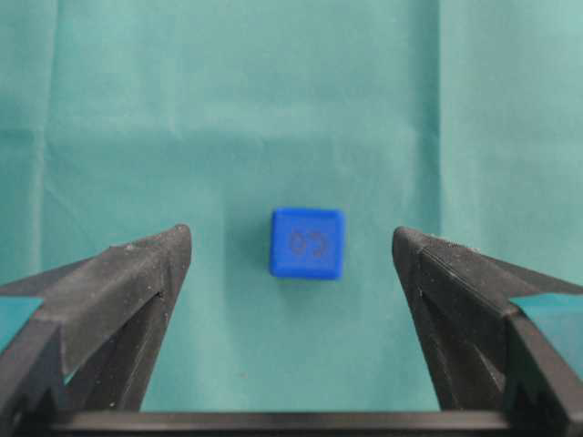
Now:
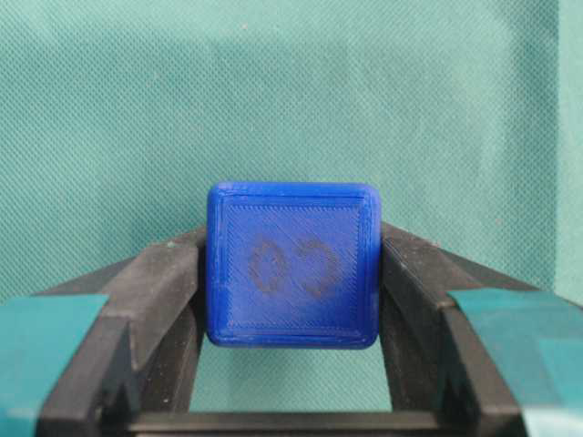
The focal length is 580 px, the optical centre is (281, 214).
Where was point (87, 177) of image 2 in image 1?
[197, 207]
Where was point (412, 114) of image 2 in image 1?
[365, 175]
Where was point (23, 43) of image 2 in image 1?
[165, 138]
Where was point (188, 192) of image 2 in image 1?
[249, 215]
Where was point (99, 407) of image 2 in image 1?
on the gripper
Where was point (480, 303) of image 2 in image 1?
on the gripper
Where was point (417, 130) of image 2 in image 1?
[368, 183]
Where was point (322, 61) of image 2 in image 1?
[319, 148]
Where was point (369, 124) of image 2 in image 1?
[343, 180]
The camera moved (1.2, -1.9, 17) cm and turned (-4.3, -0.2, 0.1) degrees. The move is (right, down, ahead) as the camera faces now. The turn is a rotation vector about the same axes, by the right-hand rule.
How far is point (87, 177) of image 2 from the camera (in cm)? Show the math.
Match in image 1: (197, 207)
Lens distortion: small
Without the rotation = (197, 207) rotated by (4.3, 0.2, -0.1) degrees = (199, 164)
Shift in x = 199 − 87 = 112 px
Pixels from centre = 199 − 281 = -82 px
Depth = (focal length × move right − pixels from centre × move ahead) ÷ shift = (580 × 1.2 − (-82) × 17) ÷ 112 = (696 − (-1394)) ÷ 112 = 2090 ÷ 112 = 18.7 cm
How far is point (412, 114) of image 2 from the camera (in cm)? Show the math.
Match in image 1: (365, 175)
Lens distortion: small
Without the rotation = (365, 175) rotated by (4.3, 0.2, -0.1) degrees = (368, 131)
Shift in x = 368 − 412 = -44 px
Pixels from centre = 368 − 281 = 87 px
Depth = (focal length × move right − pixels from centre × move ahead) ÷ shift = (580 × 1.2 − 87 × 17) ÷ (-44) = (696 − 1479) ÷ (-44) = -783 ÷ (-44) = 17.8 cm
